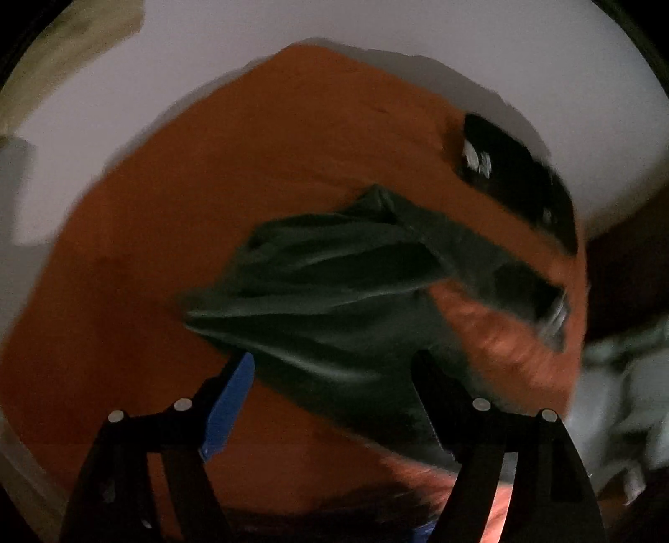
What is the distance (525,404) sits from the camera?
37.4 cm

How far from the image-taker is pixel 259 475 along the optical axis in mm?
276

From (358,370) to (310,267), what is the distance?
171 millimetres

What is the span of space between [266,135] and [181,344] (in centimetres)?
43.5

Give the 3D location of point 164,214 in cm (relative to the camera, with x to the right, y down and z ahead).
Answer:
(-30.1, -12.4, 38.2)

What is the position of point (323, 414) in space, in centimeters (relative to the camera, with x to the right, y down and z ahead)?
(-1.2, 18.4, 32.8)

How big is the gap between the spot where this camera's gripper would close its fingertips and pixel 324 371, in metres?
0.24

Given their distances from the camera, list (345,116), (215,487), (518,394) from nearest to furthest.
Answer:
1. (215,487)
2. (518,394)
3. (345,116)

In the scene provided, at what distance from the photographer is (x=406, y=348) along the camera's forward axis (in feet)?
1.26

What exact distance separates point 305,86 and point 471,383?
2.626 ft

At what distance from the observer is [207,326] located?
13.58 inches

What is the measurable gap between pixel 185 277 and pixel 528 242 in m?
0.75

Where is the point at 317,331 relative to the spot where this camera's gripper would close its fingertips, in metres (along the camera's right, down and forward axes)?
(-0.020, 0.036, 0.239)

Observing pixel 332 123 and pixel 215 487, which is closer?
pixel 215 487

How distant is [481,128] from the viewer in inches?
21.82

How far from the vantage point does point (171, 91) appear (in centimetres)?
46.8

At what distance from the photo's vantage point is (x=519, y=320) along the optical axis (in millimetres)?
433

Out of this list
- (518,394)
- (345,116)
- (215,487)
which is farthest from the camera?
(345,116)

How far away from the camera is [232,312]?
0.35 m

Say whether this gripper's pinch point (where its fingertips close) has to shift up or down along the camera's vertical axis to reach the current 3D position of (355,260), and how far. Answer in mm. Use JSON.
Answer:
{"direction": "up", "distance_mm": 71}

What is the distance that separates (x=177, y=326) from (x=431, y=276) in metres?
0.42

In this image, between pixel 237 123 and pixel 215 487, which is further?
pixel 237 123

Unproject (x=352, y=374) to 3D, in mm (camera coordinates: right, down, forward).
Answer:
(30, 131, 354)

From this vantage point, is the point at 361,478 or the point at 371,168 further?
the point at 371,168

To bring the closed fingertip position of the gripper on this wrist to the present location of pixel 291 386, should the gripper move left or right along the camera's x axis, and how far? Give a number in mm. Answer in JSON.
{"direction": "left", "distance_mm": 56}

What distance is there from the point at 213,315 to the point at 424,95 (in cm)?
90.0

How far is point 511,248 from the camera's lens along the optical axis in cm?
48.8
